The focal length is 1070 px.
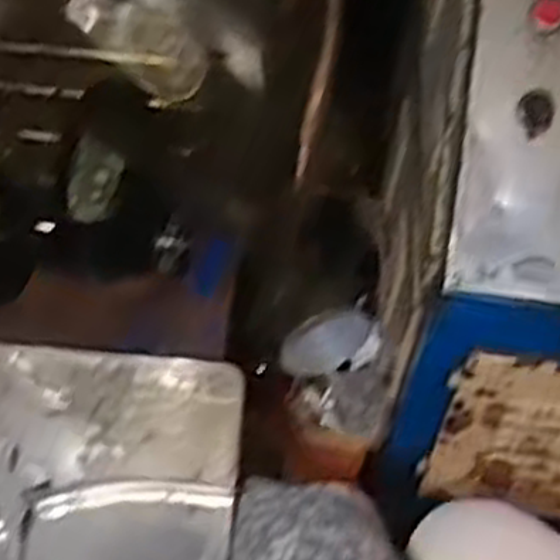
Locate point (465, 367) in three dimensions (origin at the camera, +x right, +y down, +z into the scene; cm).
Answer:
(19.1, 9.0, 111.7)

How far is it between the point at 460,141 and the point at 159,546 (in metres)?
0.515

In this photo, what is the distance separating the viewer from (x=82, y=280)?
0.991 m

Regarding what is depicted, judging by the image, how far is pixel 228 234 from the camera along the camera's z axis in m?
0.988

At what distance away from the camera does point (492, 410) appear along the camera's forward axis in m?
1.160

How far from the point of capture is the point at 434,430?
1210 mm

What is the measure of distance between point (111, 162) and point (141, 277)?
0.129m

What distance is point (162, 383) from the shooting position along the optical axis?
0.775 meters

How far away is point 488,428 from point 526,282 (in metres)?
0.220

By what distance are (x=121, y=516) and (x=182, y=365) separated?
0.125 metres

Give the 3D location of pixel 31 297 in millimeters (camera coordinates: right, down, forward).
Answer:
(-225, 15, 969)

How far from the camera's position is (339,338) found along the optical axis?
4.252ft

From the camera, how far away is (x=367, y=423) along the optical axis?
4.058 ft

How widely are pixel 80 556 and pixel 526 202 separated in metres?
0.568

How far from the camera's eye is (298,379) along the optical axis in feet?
4.211

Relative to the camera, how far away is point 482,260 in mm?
1031

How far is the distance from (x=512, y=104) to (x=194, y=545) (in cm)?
55.6

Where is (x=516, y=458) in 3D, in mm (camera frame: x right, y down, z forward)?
(268, 202, 1231)
